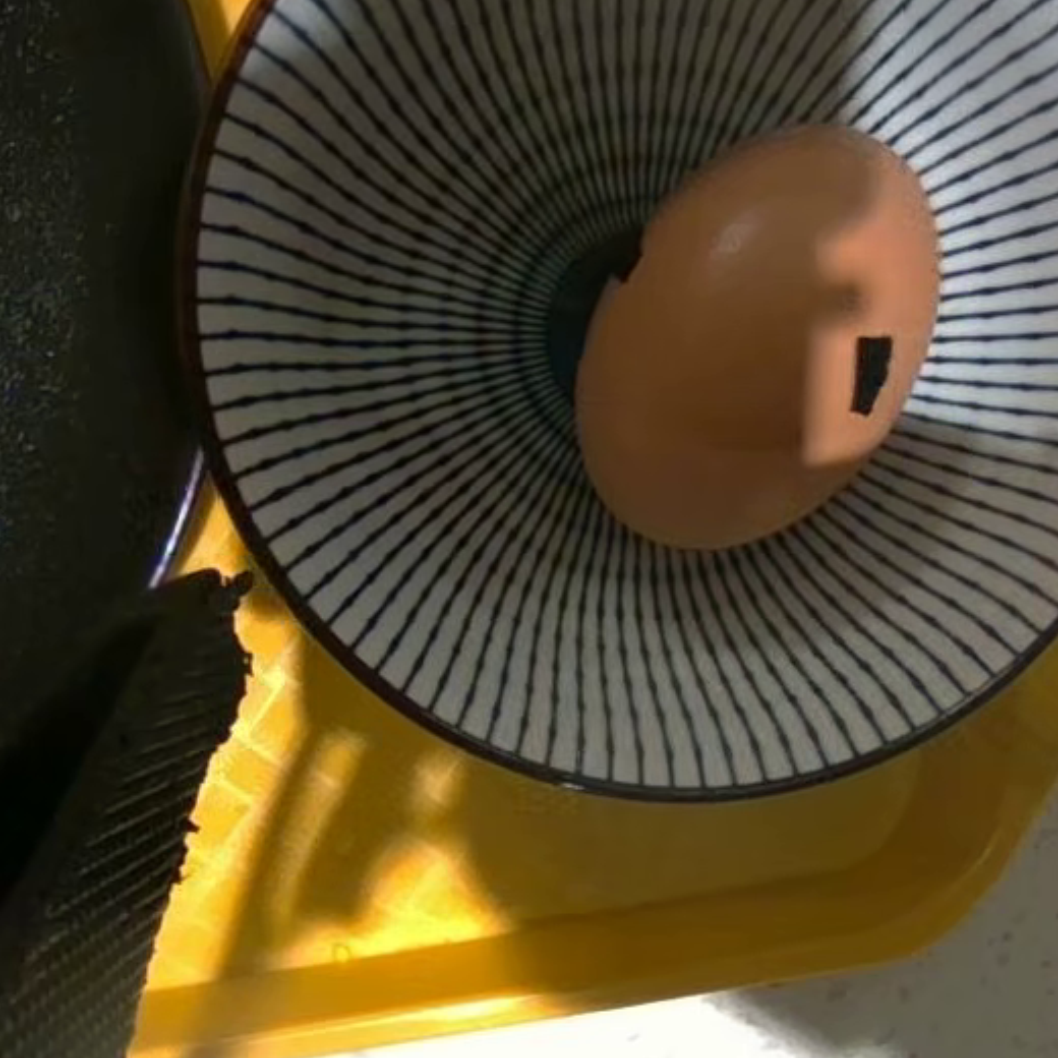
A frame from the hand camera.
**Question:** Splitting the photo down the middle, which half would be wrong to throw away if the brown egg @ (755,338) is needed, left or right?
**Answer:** right

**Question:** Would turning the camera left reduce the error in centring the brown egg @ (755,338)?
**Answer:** no

